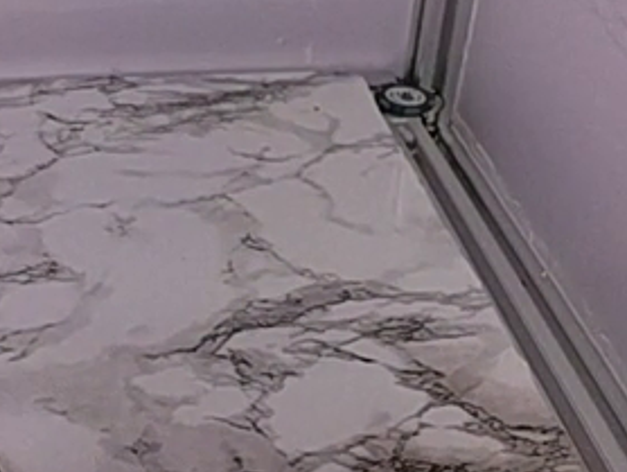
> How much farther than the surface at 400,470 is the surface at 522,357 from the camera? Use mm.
About 45 millimeters further away.
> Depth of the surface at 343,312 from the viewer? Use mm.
312 millimeters.
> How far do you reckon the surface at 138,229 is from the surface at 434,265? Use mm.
Around 131 millimeters, point to point.
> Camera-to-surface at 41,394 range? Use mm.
The camera is 263 millimeters from the surface at 41,394.
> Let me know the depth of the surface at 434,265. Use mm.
The surface at 434,265 sits about 338 millimeters away.
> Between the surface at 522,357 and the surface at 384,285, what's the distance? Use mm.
Roughly 65 millimeters.
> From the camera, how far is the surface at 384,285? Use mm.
The camera is 326 millimeters from the surface at 384,285.
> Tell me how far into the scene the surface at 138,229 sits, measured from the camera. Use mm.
Around 343 millimeters.
